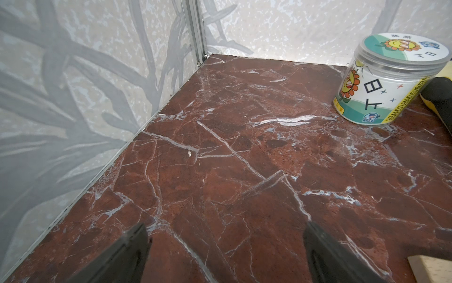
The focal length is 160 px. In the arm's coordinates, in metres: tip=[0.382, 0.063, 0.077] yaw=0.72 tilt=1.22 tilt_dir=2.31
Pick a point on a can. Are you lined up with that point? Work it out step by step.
Can: at (396, 62)
Where the gripper would land if lowered vertically: (230, 253)
Gap right in the image: about 0.185 m
Gap up in the image: about 0.143 m
Image right, in the arm's axes = (cos(yaw), sin(yaw)) = (cos(0.72), sin(0.72)) = (0.752, 0.659)
Image up, in the arm's axes = (-sin(yaw), cos(yaw)) = (-0.659, 0.752)
Move = gap right * image right + gap up * image up = 0.185 * (0.752, 0.659) + 0.143 * (-0.659, 0.752) = (0.045, 0.229) m
Target = tip + move = (0.382, 0.063) + (0.045, 0.229) = (0.427, 0.292) m
Distance to move = sqrt(0.045^2 + 0.229^2) = 0.233 m
Lined up (within 0.02 m)? 0.233 >= 0.02, so no
